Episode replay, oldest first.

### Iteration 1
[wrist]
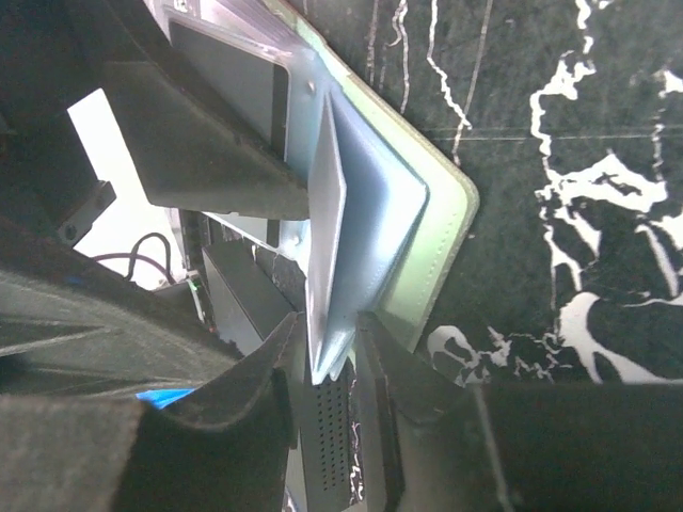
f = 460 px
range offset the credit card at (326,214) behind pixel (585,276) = 5.3 centimetres
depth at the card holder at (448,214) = 11.3 centimetres
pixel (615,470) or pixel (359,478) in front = pixel (615,470)
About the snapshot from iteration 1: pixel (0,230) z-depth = 9.8 centimetres

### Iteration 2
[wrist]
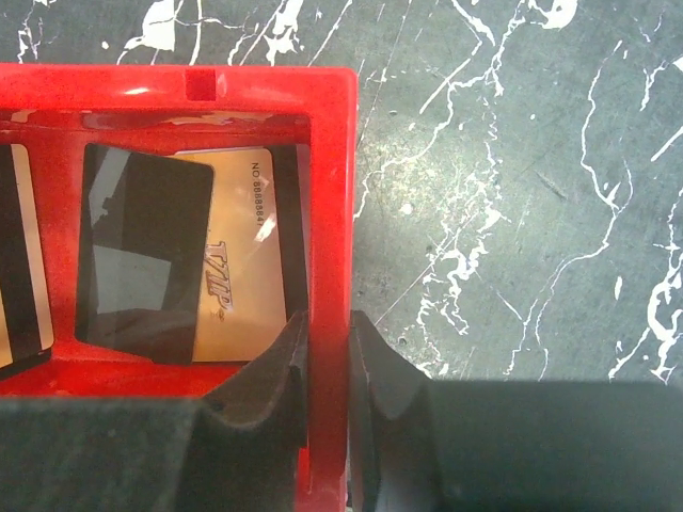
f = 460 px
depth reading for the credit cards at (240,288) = 18.6 centimetres
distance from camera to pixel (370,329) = 12.0 centimetres
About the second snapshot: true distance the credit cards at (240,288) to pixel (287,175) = 4.9 centimetres

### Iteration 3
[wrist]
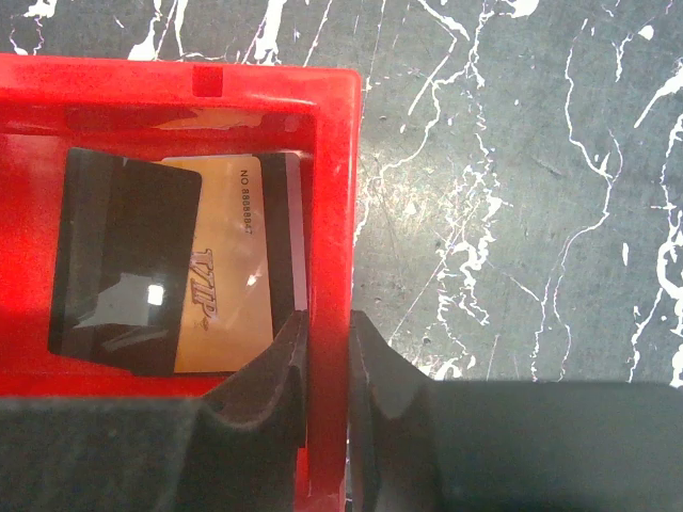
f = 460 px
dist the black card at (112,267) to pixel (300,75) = 12.1 centimetres
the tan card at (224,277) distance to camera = 18.5 centimetres
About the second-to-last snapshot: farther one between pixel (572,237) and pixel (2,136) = pixel (572,237)
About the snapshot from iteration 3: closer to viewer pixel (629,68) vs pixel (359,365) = pixel (359,365)
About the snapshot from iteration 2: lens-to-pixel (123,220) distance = 18.2 centimetres
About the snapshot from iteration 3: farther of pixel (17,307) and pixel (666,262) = pixel (666,262)
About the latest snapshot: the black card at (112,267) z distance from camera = 18.3 centimetres
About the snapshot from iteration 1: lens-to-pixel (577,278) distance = 8.9 centimetres
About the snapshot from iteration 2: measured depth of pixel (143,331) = 19.1 centimetres
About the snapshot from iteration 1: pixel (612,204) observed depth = 7.9 centimetres
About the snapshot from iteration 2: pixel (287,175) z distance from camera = 17.7 centimetres
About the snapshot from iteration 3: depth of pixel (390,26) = 18.8 centimetres
